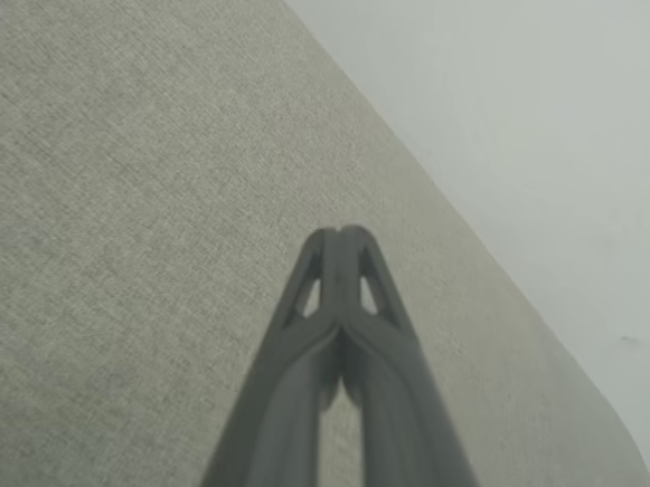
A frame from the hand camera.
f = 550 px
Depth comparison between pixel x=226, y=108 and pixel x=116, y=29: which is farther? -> Pixel x=226, y=108
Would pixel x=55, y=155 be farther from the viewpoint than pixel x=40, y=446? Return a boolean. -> True
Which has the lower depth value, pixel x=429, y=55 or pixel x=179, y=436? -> Pixel x=179, y=436
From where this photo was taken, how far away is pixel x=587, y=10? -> 55.1 centimetres
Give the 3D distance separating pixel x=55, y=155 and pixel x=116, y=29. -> 7.8 centimetres
